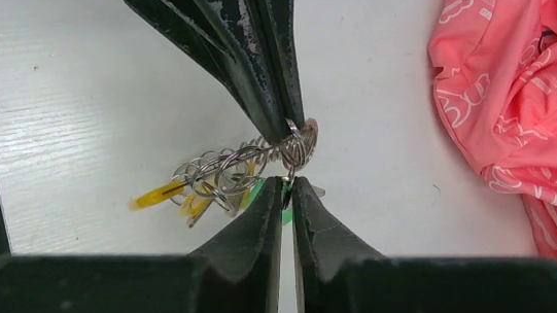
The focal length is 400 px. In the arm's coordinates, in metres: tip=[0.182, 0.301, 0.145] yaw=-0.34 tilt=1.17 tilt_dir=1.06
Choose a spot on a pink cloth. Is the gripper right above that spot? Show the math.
Pink cloth: at (554, 108)
Going straight down, the gripper lands at: (214, 209)
Error right in the picture ~ 0.274 m
Error up in the picture ~ 0.089 m
Picture right, in the arm's axes = (cos(yaw), sin(yaw)) = (cos(-0.34), sin(-0.34)) = (0.943, -0.333)
Picture up, in the arm's axes = (-sin(yaw), cos(yaw)) = (0.333, 0.943)
Move = error right * picture right + error up * picture up = 0.274 * (0.943, -0.333) + 0.089 * (0.333, 0.943) = (0.288, -0.007) m
Target = tip + move = (0.182, 0.301) + (0.288, -0.007) = (0.470, 0.294) m
Length of the move = sqrt(0.288**2 + (-0.007)**2) = 0.288 m
Lined up (within 0.02 m)? 0.288 >= 0.02, so no
